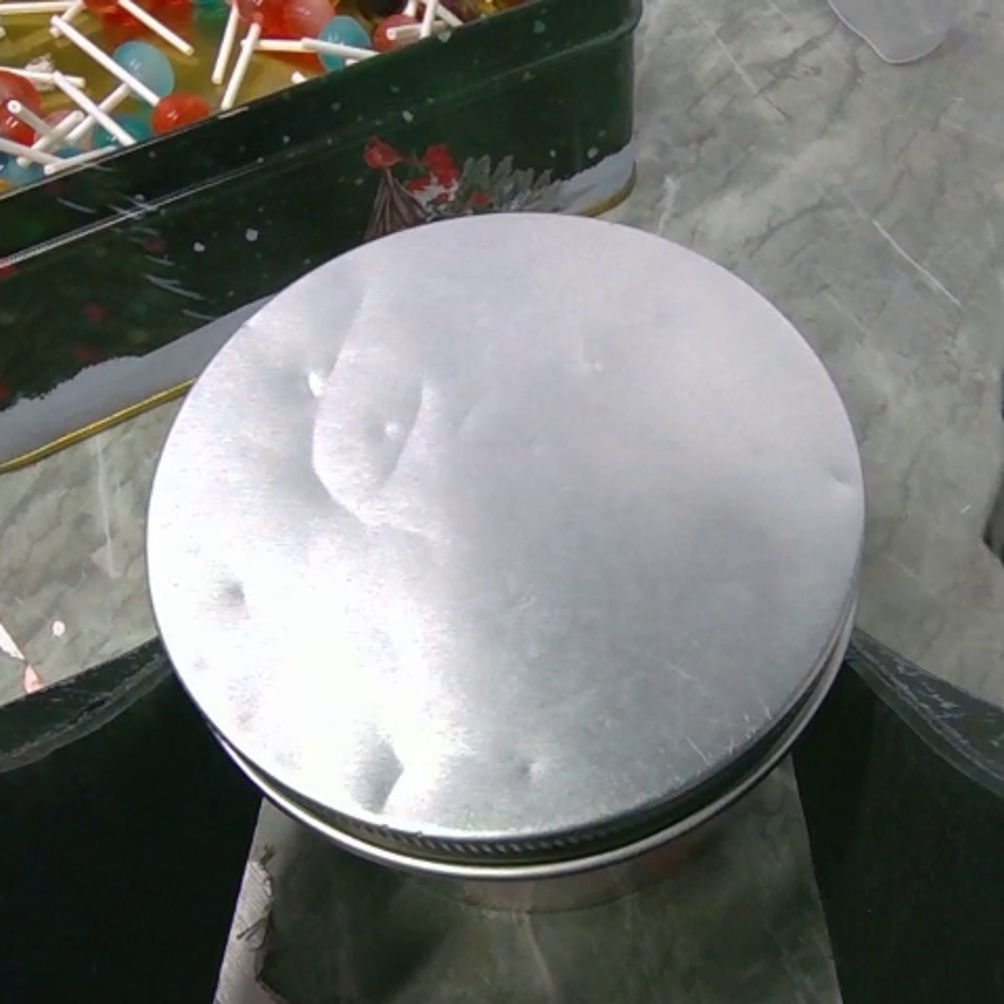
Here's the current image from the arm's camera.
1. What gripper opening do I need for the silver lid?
Around 7.8 centimetres.
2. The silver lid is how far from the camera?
Around 9.9 centimetres.
